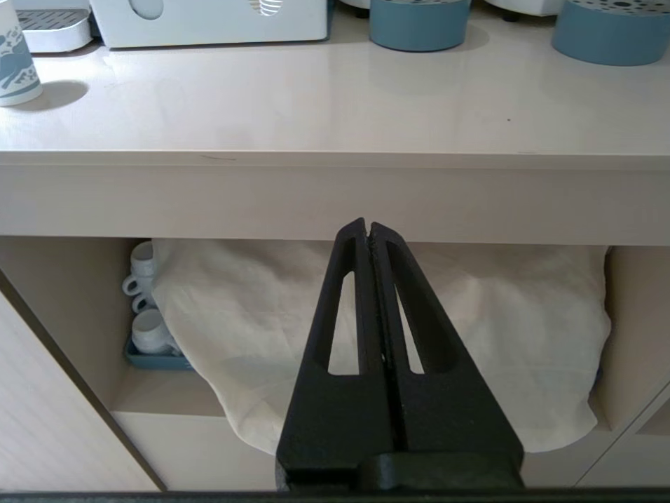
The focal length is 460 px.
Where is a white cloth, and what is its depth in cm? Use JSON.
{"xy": [235, 286], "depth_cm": 70.9}
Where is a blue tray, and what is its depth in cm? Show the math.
Pixel: (146, 361)
Opposite edges: (124, 348), (186, 370)
Apparent size = sqrt((186 - 124)^2 + (370 - 348)^2) = 66 px
Real size: about 11.2 cm
Depth = focal length * real size / apparent size = 460 * 11.2 / 66 = 78.1 cm
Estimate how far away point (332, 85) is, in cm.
47.3
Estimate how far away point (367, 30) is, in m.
0.59
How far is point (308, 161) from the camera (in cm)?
38.6
